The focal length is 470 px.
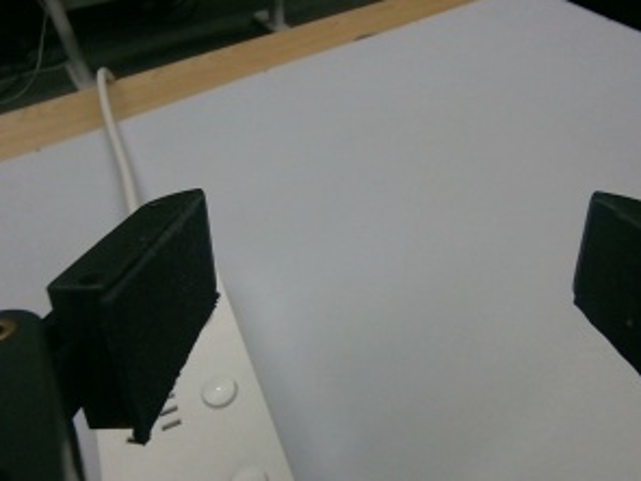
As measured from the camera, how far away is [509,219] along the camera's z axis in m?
0.32

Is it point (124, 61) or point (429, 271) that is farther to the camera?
point (124, 61)

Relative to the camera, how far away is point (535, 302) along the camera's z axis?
27.1 centimetres

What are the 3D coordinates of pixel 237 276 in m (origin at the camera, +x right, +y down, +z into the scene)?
(-0.050, 0.022, 0.291)

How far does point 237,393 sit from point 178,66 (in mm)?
390

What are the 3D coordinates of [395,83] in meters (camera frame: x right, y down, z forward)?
(0.074, -0.154, 0.454)

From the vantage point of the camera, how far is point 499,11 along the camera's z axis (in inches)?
22.43

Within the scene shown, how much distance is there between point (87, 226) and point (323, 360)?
0.603 feet

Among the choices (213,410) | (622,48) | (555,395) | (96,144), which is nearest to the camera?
(213,410)

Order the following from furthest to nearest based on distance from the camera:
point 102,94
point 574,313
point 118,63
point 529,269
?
1. point 118,63
2. point 102,94
3. point 529,269
4. point 574,313

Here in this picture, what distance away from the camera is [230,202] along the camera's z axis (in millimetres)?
336

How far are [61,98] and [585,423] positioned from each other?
49.0 cm

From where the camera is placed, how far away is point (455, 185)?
346 mm

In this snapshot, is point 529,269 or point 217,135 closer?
point 529,269

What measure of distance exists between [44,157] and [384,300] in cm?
28.1

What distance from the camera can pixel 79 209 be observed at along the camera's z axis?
331 mm

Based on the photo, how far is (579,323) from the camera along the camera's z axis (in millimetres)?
259

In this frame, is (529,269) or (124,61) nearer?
(529,269)

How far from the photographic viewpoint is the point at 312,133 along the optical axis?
394 mm

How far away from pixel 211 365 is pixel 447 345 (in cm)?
12.5

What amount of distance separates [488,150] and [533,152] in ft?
0.12

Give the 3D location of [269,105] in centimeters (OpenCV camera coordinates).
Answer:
(-4.4, -12.1, 42.4)

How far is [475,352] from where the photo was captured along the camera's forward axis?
0.820ft
